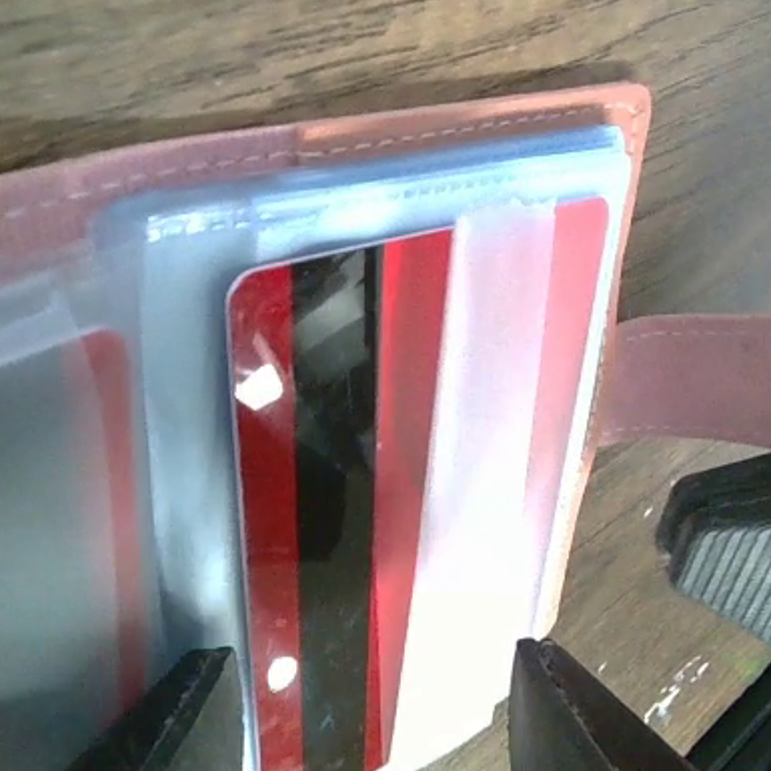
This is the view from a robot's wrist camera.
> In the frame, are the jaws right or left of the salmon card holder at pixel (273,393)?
right
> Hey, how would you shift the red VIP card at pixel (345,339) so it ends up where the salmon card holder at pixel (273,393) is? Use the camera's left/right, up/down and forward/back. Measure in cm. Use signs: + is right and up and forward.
(-0.7, -0.6, -0.3)
